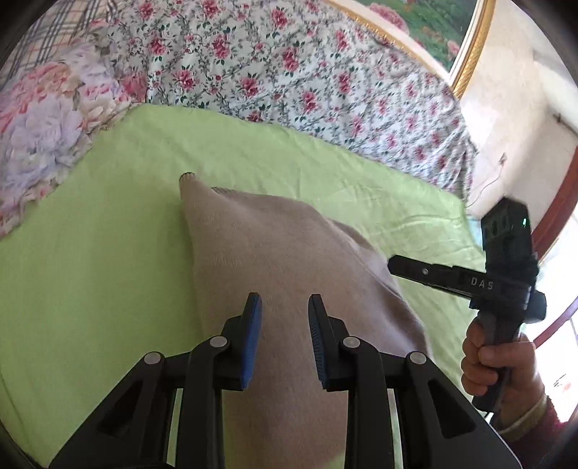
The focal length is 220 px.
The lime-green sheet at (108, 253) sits 184 mm from the camera.
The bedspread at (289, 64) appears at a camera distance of 363 mm.
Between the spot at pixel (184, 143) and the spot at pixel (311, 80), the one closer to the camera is the spot at pixel (184, 143).
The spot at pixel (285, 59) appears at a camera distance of 354 mm.
